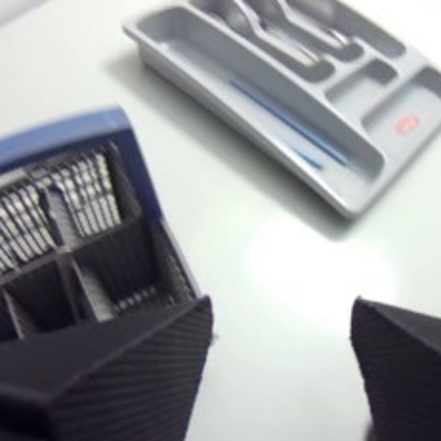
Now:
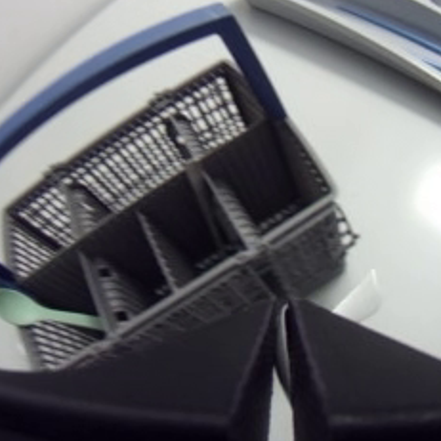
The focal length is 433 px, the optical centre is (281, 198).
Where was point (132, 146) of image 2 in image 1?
[3, 210]
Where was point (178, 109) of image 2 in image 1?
[54, 181]
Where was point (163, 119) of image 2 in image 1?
[37, 189]
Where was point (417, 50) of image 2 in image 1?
[299, 143]
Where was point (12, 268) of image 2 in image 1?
out of view
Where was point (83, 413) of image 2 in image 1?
on the gripper
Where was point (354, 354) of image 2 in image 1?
on the gripper
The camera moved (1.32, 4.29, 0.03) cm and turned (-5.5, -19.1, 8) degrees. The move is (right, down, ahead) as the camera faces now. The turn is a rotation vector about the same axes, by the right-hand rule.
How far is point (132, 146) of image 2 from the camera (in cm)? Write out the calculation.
Same point in image 1: (3, 210)
Lens distortion: too large to triangulate
Depth ≈ 31.7 cm
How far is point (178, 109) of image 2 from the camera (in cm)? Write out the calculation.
Same point in image 1: (54, 181)
Lens distortion: too large to triangulate
Depth ≈ 31.6 cm
